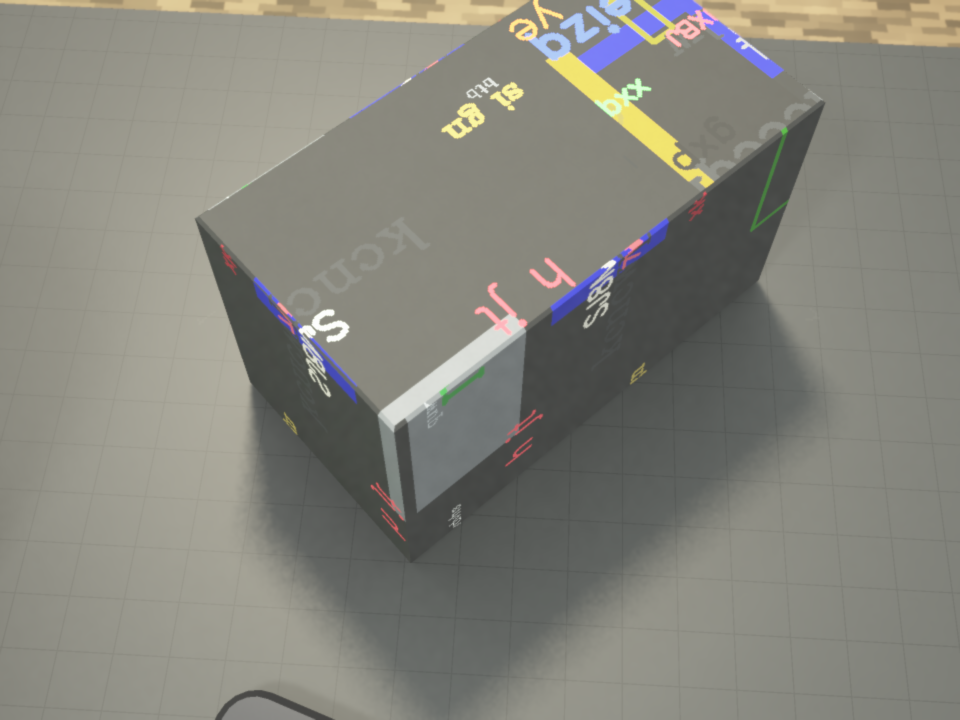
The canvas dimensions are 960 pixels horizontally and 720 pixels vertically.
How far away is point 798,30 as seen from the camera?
5.000 ft

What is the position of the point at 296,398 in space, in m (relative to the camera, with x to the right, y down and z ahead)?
(-0.043, 0.009, 0.288)

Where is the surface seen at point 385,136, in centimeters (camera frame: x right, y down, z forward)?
(-2.1, -4.9, 26.9)

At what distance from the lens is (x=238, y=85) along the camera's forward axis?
37.4cm

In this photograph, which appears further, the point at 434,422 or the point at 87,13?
the point at 87,13

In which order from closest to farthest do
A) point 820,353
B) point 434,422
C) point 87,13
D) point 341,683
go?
1. point 434,422
2. point 341,683
3. point 820,353
4. point 87,13

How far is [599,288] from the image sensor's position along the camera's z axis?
25.8 cm

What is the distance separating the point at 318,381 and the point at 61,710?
10.1 centimetres

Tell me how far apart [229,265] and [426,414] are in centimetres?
5.6

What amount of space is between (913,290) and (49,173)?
24.8 cm

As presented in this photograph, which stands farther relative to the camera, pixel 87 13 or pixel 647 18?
pixel 87 13

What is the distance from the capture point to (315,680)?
28.6cm

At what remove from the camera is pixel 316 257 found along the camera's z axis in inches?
9.98

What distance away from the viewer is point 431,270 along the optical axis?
0.827 feet

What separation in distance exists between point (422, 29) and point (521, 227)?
151 mm

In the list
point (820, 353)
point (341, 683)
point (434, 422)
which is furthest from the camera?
point (820, 353)

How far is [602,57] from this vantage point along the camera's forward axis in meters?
0.280

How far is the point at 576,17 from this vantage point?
286mm

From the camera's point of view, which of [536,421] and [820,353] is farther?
[820,353]

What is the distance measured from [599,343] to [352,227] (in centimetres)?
6.5

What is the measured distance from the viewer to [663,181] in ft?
0.864

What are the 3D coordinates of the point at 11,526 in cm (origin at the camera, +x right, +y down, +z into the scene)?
(-11.6, 4.1, 30.4)

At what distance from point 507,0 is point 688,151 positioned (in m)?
1.342
